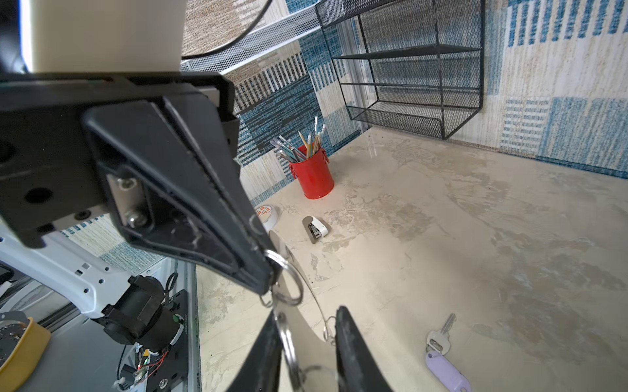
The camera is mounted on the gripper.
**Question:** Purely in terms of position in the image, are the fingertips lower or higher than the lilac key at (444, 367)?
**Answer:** higher

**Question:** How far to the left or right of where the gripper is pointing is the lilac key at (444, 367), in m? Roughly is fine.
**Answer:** 0.16 m to the right

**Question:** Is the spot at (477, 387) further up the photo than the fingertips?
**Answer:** no

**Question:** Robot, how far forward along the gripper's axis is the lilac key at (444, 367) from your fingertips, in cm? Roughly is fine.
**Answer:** 9 cm

